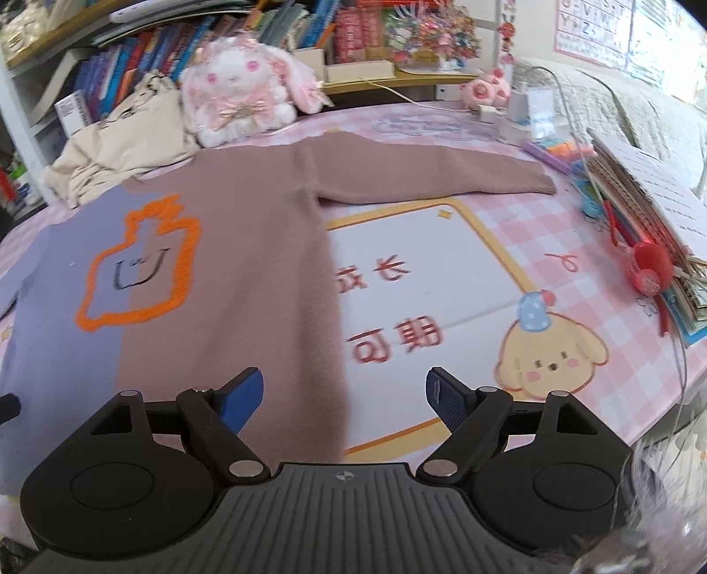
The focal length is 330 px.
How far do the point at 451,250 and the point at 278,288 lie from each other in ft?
0.48

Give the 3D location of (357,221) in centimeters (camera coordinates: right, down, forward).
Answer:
(1.5, -6.8, 30.1)

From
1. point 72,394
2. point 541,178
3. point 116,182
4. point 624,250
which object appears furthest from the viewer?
point 116,182

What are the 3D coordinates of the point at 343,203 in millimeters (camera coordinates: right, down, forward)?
(3, -92, 322)

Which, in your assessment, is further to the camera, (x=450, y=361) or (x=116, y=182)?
(x=116, y=182)

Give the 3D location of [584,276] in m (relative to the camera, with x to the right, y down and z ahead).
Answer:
(0.218, -0.017, 0.238)

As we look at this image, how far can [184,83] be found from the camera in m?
0.40

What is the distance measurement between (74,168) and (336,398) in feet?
1.93

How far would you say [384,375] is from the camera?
0.20 m

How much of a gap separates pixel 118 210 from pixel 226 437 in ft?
1.37

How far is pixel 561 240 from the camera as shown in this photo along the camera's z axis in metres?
0.27

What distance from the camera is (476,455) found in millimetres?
60

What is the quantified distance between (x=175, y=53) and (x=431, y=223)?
538mm

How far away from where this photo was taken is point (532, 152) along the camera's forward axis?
0.38 m

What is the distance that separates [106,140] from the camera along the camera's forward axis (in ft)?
1.36

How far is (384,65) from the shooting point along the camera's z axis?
0.49 meters

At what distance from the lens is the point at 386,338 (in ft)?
0.72

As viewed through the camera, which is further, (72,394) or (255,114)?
(255,114)

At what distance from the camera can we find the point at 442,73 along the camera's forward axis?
20.29 inches

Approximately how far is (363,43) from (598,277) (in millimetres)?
544

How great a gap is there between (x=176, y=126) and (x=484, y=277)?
18.96 inches

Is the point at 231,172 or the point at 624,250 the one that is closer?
the point at 624,250

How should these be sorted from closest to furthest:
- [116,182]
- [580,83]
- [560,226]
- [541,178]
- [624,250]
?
[624,250] < [560,226] < [541,178] < [116,182] < [580,83]
